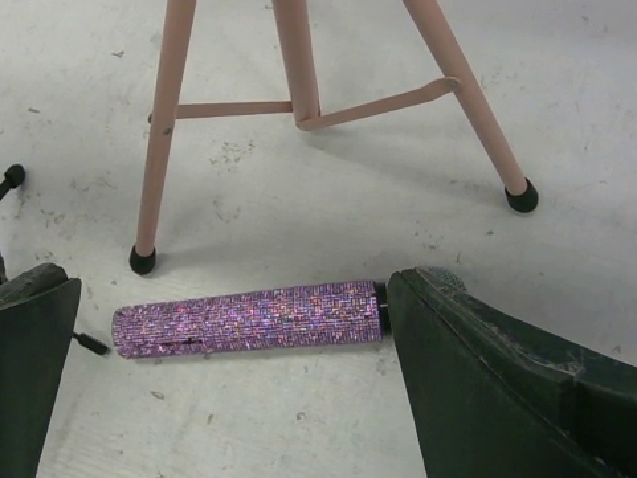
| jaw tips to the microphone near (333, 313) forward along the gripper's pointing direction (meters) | 0.102 |
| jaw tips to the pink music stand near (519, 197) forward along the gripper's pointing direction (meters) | 0.175 |
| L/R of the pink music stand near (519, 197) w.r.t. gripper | right |
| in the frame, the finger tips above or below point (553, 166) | below |
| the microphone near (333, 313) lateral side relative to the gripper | right |
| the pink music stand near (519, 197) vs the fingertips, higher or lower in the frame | higher |
